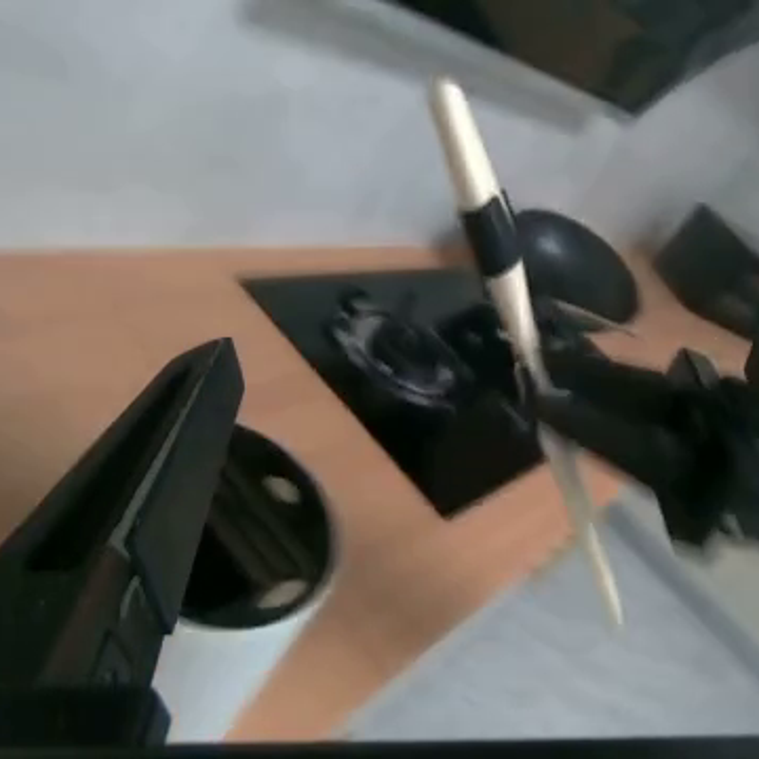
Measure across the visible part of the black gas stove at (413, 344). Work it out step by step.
Physical size ~ 37.4 cm
Endpoints: (351, 272), (523, 471)
Apparent size = sqrt((523 - 351)**2 + (471 - 272)**2) = 263 px
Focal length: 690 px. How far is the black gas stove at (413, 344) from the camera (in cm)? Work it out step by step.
Distance from the camera = focal length * physical size / apparent size = 690 * 37.4 / 263 = 98.1 cm
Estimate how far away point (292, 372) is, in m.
0.767
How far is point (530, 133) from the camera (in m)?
1.108
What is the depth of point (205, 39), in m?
0.646
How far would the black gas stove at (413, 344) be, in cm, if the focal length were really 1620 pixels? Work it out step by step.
Distance from the camera = focal length * physical size / apparent size = 1620 * 37.4 / 263 = 230.4 cm
